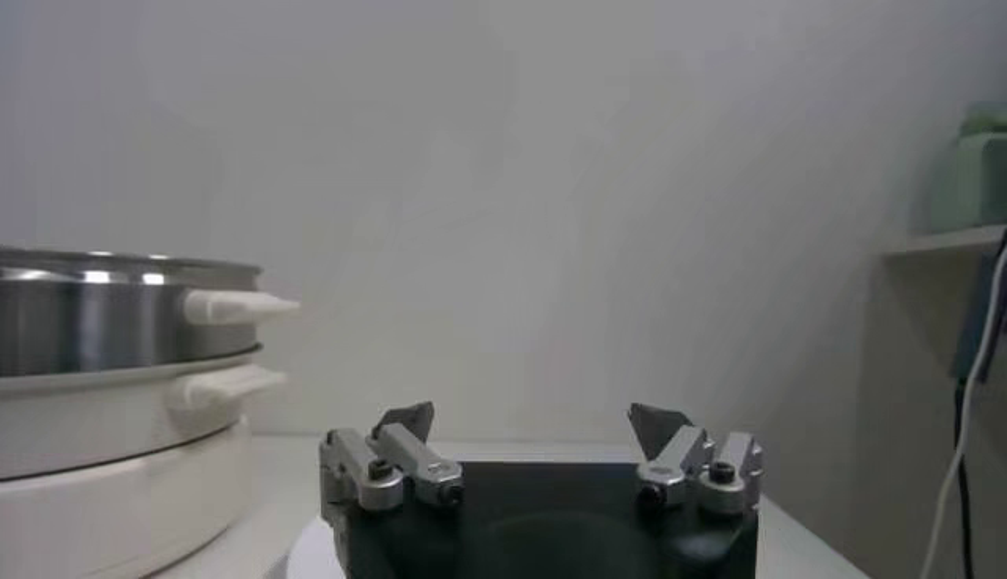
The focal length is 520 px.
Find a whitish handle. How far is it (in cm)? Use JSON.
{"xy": [200, 390], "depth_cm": 35.4}
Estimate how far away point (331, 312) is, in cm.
71.4
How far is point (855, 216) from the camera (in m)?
0.726
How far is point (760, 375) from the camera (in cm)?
72.9
